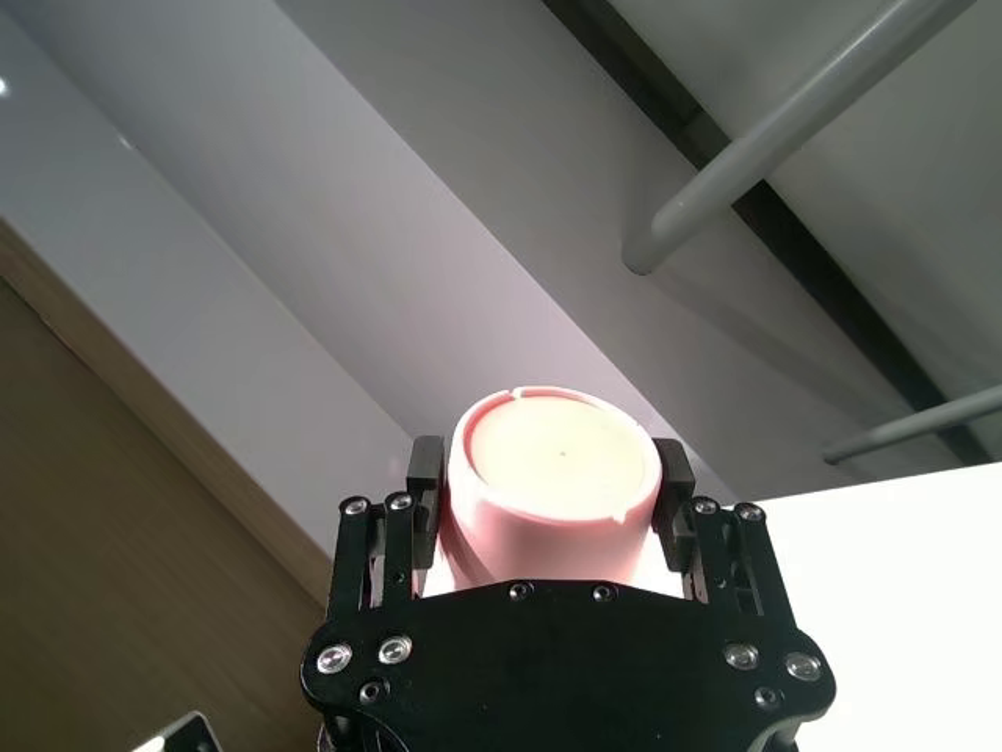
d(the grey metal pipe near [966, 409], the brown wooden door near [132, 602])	1081 millimetres.
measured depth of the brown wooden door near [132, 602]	882 millimetres.
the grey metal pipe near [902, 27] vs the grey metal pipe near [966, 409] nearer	The grey metal pipe near [902, 27].
